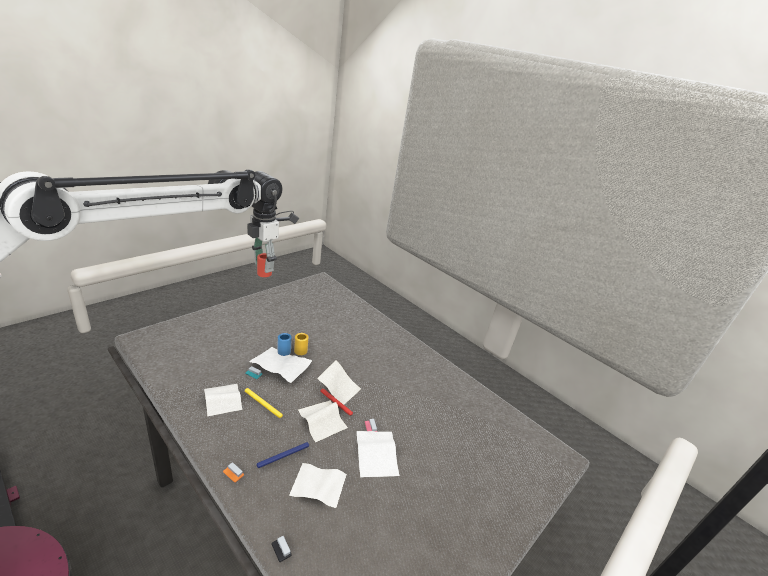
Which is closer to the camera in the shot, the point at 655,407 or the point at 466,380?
the point at 466,380

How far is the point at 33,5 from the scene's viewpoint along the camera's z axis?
1.871m

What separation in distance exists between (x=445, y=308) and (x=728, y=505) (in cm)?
182.4

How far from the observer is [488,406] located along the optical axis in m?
1.350

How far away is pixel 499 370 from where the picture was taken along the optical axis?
8.808 ft

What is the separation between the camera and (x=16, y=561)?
4.009ft

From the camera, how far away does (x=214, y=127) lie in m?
2.661

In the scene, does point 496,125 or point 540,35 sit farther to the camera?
point 540,35

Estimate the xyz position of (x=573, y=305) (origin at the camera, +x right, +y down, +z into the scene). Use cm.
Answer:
(70.9, 6.5, 160.4)

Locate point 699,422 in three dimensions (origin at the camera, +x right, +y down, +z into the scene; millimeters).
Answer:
(1499, 639, 2036)

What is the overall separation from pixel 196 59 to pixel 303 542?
2527 mm

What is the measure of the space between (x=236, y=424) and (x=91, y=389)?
1.402 m

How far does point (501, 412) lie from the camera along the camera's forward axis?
1336 mm

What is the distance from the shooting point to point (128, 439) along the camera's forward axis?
1.891 meters

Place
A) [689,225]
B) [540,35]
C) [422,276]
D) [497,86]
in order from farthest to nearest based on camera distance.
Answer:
[422,276]
[540,35]
[497,86]
[689,225]

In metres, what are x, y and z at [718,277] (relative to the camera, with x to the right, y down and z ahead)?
(0.987, -0.031, 1.265)

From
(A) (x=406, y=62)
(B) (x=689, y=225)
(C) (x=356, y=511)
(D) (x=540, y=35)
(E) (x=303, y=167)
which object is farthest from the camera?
(E) (x=303, y=167)

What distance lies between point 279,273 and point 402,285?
944mm

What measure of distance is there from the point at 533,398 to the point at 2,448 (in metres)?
2.562

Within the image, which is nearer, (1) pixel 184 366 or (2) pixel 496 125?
(1) pixel 184 366

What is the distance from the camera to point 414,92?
1.850m

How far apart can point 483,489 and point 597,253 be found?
894mm

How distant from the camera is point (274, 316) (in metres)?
1.579
